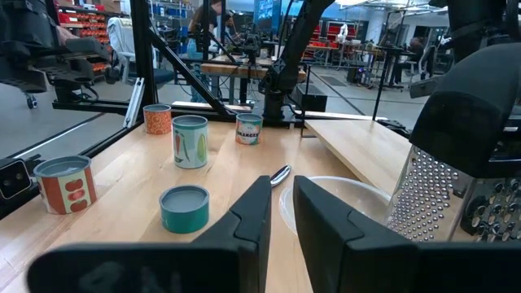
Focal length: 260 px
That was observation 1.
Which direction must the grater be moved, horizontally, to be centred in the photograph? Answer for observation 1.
left
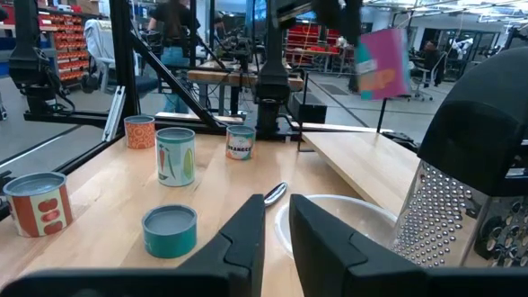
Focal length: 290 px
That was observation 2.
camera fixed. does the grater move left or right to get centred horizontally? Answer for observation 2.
left
